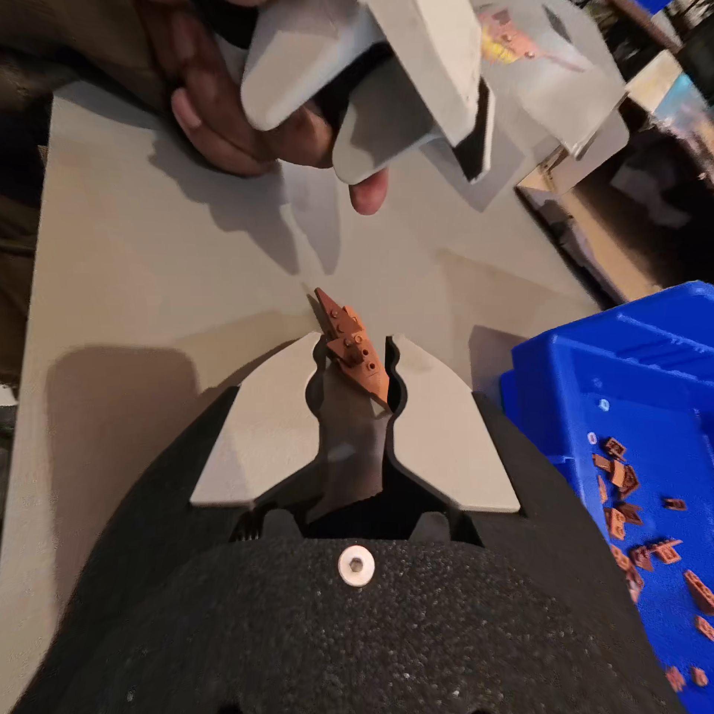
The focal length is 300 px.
<question>I'd like the distance from the camera to the point at [156, 448]. Give it in centimeters.</question>
<answer>12 cm</answer>
<question>Compute the norm of the vector from the point at [156, 448] to the point at [637, 292]. Give it in centimeters.</question>
<answer>44 cm</answer>
<question>What's the z-distance of the point at [42, 305] from the camera? Give it in centimeters.</question>
<answer>12 cm</answer>
<question>What distance is the point at [215, 215] from the camera at? Give it in centimeters.</question>
<answer>16 cm</answer>
<question>Compare the depth of the point at [10, 429] and the point at [637, 292]; which is closer to the camera?</question>
<answer>the point at [10, 429]</answer>
